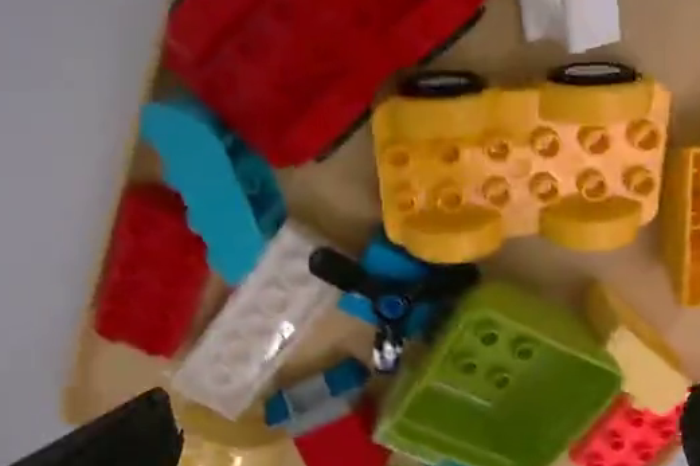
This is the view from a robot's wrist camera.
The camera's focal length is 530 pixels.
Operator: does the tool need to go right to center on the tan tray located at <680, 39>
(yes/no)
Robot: yes
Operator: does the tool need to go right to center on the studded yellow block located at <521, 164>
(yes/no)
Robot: yes
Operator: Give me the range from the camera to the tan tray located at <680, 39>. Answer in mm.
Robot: Roughly 180 mm from the viewpoint.
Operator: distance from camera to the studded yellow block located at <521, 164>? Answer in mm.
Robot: 173 mm or so.
